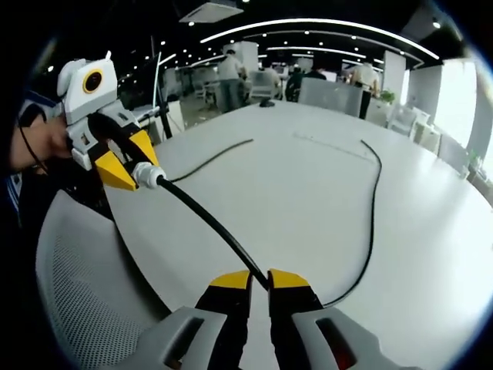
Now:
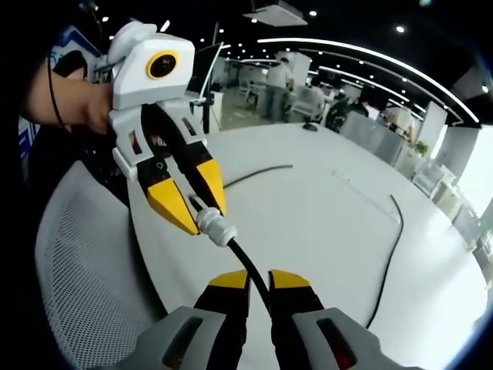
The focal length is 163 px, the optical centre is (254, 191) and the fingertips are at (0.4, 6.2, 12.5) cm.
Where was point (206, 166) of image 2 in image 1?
[136, 136]
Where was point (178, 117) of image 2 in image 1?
[114, 114]
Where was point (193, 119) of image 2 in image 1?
[125, 111]
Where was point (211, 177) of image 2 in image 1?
[141, 142]
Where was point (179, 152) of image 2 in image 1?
[117, 134]
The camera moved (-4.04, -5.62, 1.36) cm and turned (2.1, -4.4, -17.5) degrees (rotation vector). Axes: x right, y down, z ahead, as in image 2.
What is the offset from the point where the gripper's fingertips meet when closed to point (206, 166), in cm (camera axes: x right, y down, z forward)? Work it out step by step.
In image 1: (136, 136)
Lens distortion: too large to triangulate
Depth by eye ≈ 13.2 cm
Right of the camera ≈ -4.0 cm
Down from the camera ≈ -2.2 cm
Offset = (right, down, depth) − fingertips = (-4.0, -2.2, 13.2) − (0.4, 6.2, 12.5) = (-4.4, -8.4, 0.7) cm
Would closing now pinch that exact spot? no
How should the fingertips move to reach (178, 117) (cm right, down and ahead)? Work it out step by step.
In image 1: (114, 114)
Lens distortion: too large to triangulate
Depth by eye ≈ 13.1 cm
Right of the camera ≈ -7.2 cm
Down from the camera ≈ -7.0 cm
Offset = (right, down, depth) − fingertips = (-7.2, -7.0, 13.1) − (0.4, 6.2, 12.5) = (-7.6, -13.2, 0.6) cm
Would closing now pinch that exact spot? no
